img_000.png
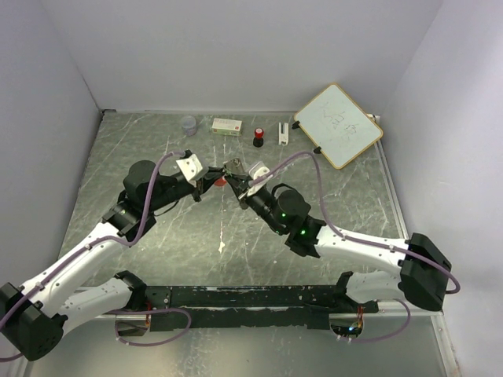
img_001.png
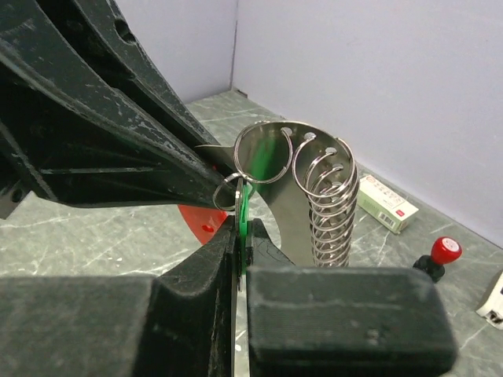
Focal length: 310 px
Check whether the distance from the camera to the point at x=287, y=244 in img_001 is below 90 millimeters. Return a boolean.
False
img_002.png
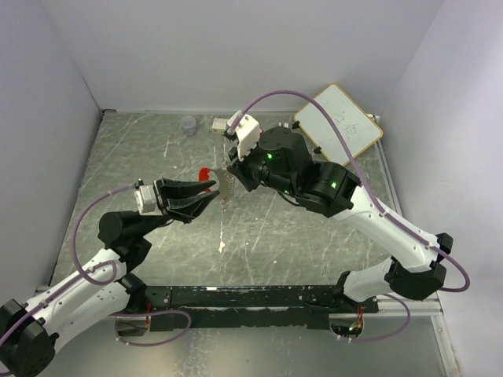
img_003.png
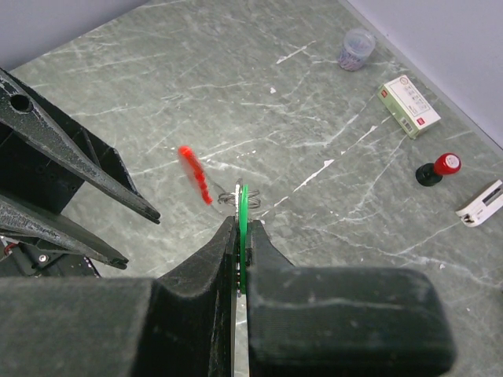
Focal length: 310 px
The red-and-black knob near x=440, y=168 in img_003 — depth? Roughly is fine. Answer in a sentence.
From the look of it, the red-and-black knob near x=440, y=168 in img_003 is 511 millimeters from the camera.
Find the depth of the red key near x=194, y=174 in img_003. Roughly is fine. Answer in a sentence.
Seen from the camera, the red key near x=194, y=174 in img_003 lies at a depth of 538 millimeters.
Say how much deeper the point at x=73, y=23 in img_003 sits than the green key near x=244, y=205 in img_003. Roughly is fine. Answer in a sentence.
Behind the green key near x=244, y=205 in img_003, at a greater camera distance, sits the point at x=73, y=23 in img_003, by 465 millimeters.
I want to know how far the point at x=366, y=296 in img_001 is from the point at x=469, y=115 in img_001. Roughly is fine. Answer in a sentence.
Between the point at x=366, y=296 in img_001 and the point at x=469, y=115 in img_001, the distance is 611 millimeters.
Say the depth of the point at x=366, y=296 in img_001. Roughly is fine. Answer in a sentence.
The distance between the lens and the point at x=366, y=296 in img_001 is 33 millimeters.
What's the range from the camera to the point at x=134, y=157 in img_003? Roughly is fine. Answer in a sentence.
Along the camera's viewing axis, the point at x=134, y=157 in img_003 is 540 millimeters out.
